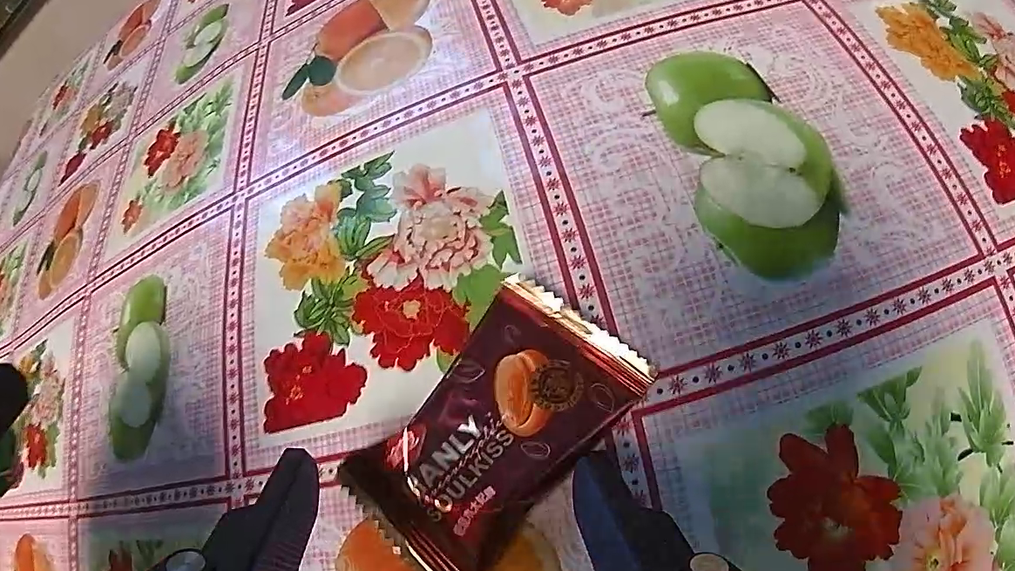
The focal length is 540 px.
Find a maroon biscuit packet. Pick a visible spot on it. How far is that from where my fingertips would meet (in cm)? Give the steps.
Where the fingertips would meet: pixel (447, 467), depth: about 12.9 cm
Maroon biscuit packet: pixel (504, 433), depth: about 12.5 cm
Forward = object depth - fingertip depth = 12.5 - 12.9 = -0.4 cm
Right of the fingertips: about 1.4 cm
Down from the fingertips: about -0.9 cm
Straight-line distance = sqrt(forward^2 + right^2 + down^2) = sqrt((-0.4)^2 + 1.4^2 + (-0.9)^2) = 1.7 cm
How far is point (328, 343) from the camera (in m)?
0.17
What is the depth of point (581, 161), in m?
0.15
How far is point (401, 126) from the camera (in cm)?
19.1
